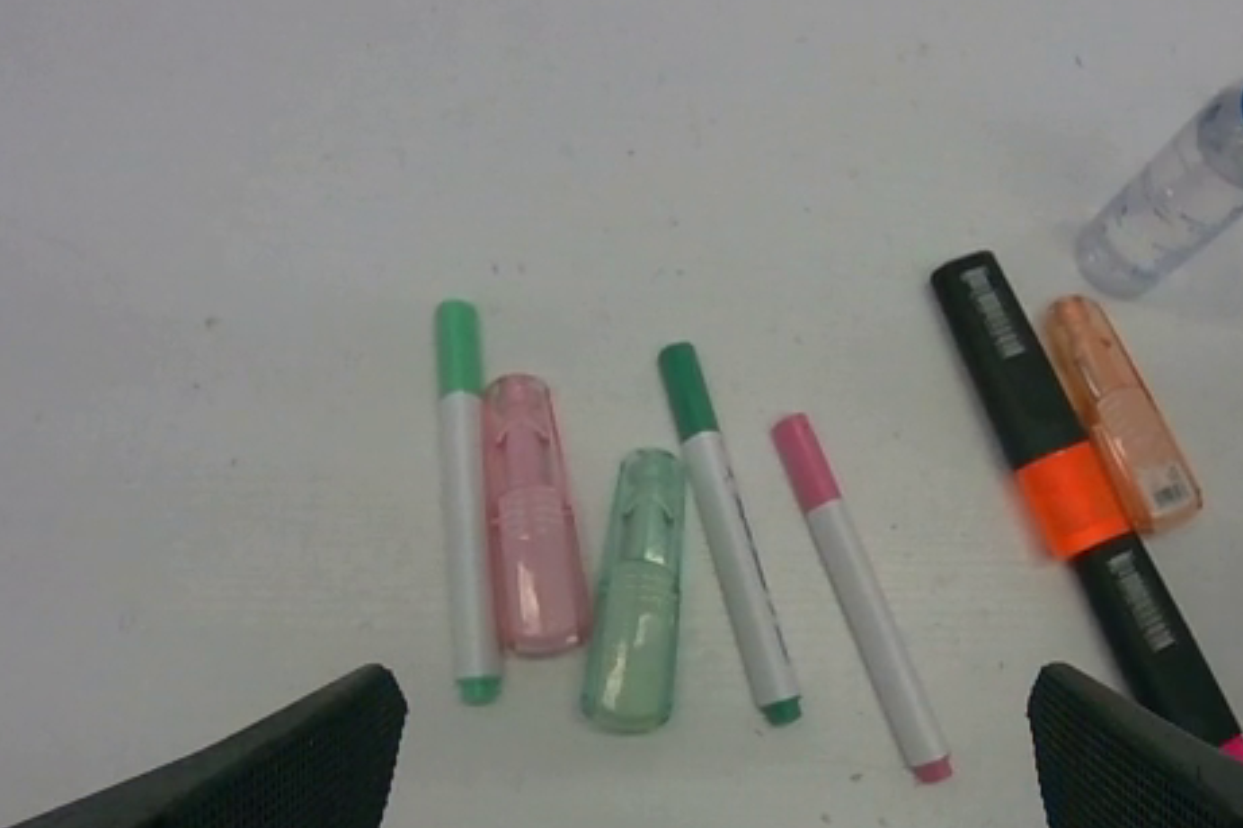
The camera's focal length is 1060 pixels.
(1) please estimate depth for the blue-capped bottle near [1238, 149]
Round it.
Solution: 0.29 meters
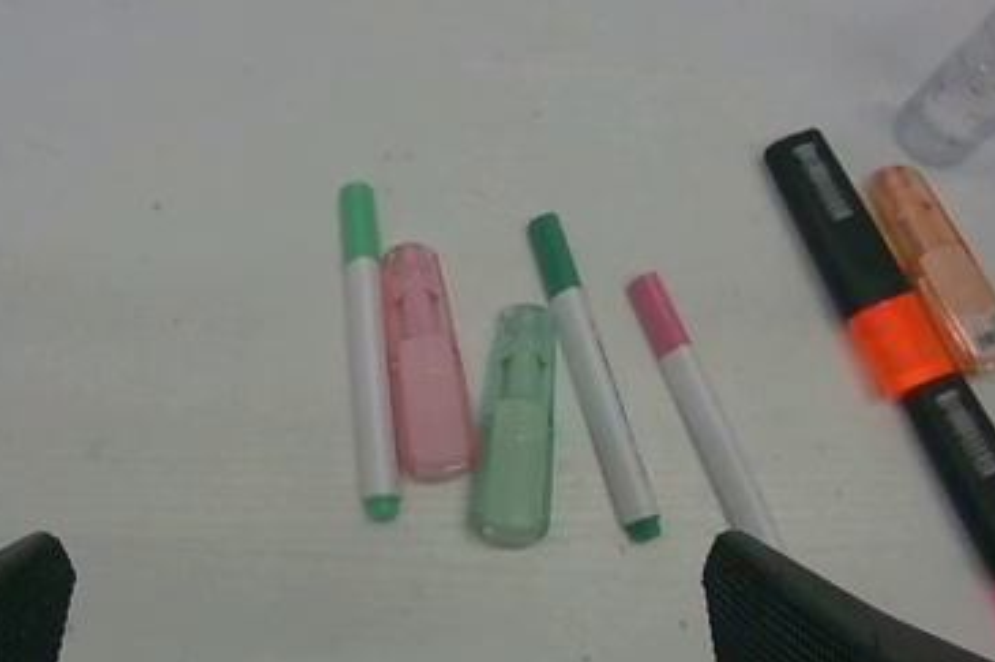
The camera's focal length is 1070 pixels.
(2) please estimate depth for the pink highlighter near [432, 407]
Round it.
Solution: 0.37 meters
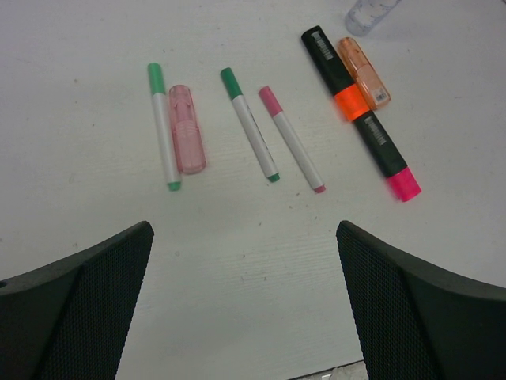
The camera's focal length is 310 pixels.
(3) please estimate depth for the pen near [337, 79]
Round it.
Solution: 0.32 meters
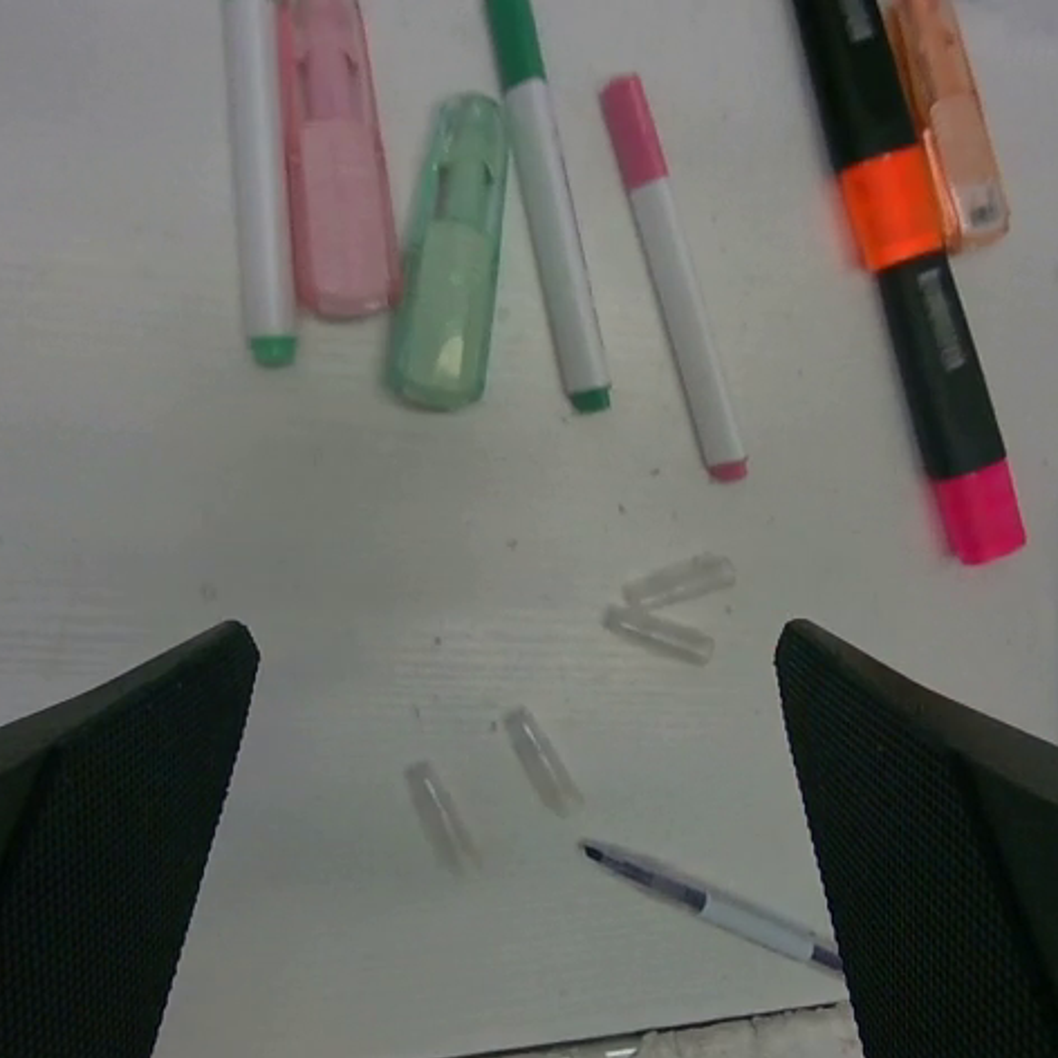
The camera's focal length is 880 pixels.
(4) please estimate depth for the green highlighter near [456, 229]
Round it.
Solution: 0.24 meters
